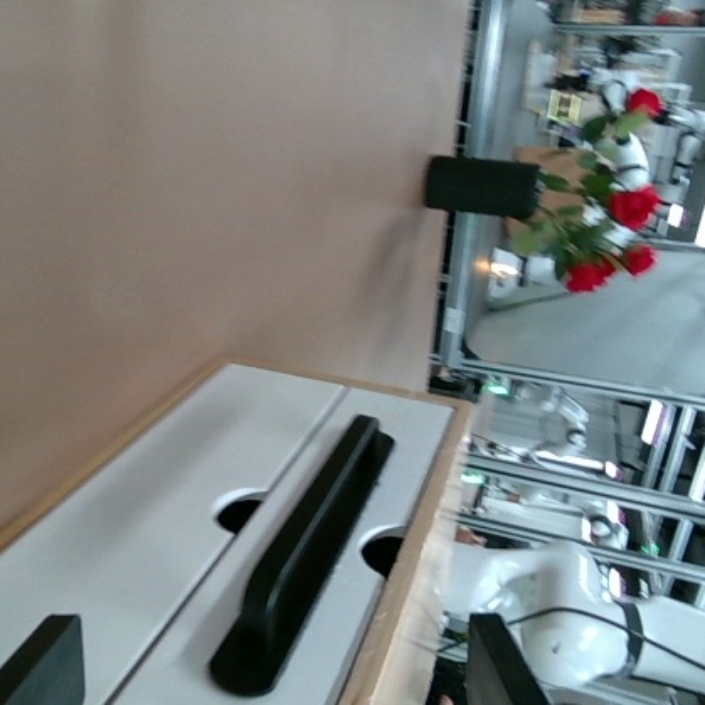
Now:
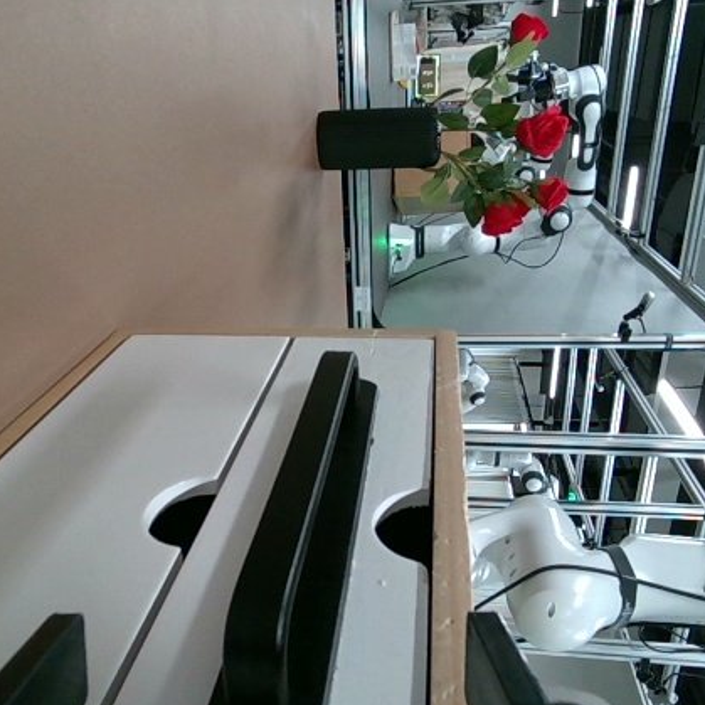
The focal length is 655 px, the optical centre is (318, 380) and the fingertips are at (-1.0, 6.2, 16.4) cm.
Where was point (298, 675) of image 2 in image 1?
[283, 625]
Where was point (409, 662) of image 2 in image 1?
[353, 632]
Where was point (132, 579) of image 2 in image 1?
[197, 549]
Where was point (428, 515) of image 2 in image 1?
[399, 545]
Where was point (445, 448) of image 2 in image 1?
[427, 499]
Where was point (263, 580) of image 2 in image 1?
[271, 565]
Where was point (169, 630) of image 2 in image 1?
[214, 585]
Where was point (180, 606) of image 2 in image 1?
[224, 572]
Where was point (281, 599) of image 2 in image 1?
[277, 578]
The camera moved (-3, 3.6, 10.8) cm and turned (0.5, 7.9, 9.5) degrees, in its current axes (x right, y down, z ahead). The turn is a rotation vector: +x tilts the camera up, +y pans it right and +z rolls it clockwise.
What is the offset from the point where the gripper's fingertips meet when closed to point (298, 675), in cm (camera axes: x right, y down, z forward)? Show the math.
Match in image 1: (283, 625)
Lens distortion: small
Corrected for the turn = (283, 625) rotated by (-0.5, -7.9, -9.5) degrees = (234, 645)
Disparity in x = 234 - 298 = -64 px
Pixels from centre = 234 - 318 = -84 px
Depth = (focal length * move right - pixels from centre * move ahead) / disparity = (655 * (-3) - (-84) * 10.8) / (-64) = (-1965 - (-907.2)) / (-64) = -1057.8 / (-64) = 16.5 cm
Right of the camera = (x - centre x) * depth / focal length = (298 - 318) * 16.5 / 655 = -0.5 cm
Down from the camera = (y - centre y) * depth / focal length = (675 - 380) * 16.5 / 655 = 7.4 cm
Offset = (right, down, depth) - fingertips = (-0.5, 7.4, 16.5) - (-1.0, 6.2, 16.4) = (0.5, 1.2, 0.1) cm
If I closed now, would that point be between the fingertips? maybe
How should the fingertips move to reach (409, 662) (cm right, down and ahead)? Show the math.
Match in image 1: (353, 632)
Lens distortion: small
Corrected for the turn = (353, 632) rotated by (-0.5, -7.9, -9.5) degrees = (305, 636)
Disparity in x = 305 - 409 = -104 px
Pixels from centre = 305 - 318 = -13 px
Depth = (focal length * move right - pixels from centre * move ahead) / disparity = (655 * (-3) - (-13) * 10.8) / (-104) = (-1965 - (-140.4)) / (-104) = -1824.6 / (-104) = 17.5 cm
Right of the camera = (x - centre x) * depth / focal length = (409 - 318) * 17.5 / 655 = 2.4 cm
Down from the camera = (y - centre y) * depth / focal length = (662 - 380) * 17.5 / 655 = 7.5 cm
Offset = (right, down, depth) - fingertips = (2.4, 7.5, 17.5) - (-1.0, 6.2, 16.4) = (3.4, 1.3, 1.1) cm
If I closed now, would that point be between the fingertips? maybe
